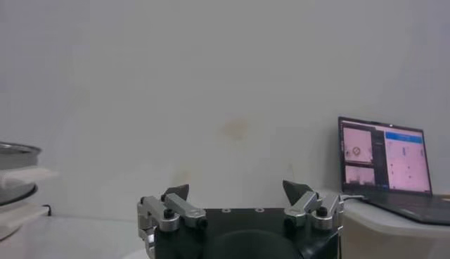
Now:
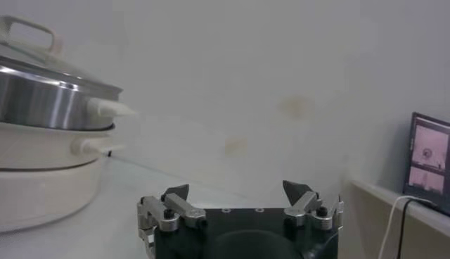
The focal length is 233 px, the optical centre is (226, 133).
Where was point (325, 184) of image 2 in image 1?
[276, 197]
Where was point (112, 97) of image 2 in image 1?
[26, 163]
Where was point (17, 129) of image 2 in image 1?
out of view
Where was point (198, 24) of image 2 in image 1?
[127, 66]
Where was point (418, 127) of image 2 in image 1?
[344, 129]
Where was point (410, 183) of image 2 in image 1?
[347, 181]
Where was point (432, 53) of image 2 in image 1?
[342, 64]
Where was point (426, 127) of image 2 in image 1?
[351, 128]
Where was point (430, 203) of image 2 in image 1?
[362, 198]
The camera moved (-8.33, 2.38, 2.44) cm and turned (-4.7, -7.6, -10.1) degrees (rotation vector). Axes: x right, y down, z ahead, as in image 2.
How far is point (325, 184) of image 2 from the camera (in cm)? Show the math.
In image 1: (276, 197)
Lens distortion: small
With the camera's turn undone = (276, 197) rotated by (4.7, 7.6, 10.1) degrees = (297, 189)
Shift in x = 297 - 325 = -28 px
Pixels from centre = 297 - 226 = 71 px
Depth = (focal length · move right - pixels from centre · move ahead) / shift = (233 · (-8.33) - 71 · 2.44) / (-28) = (-1940.89 - 173.24) / (-28) = -2114.13 / (-28) = 75.5 cm
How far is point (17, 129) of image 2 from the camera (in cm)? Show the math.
In image 1: out of view, so can't triangulate
Depth by eye ≈ 27.1 cm
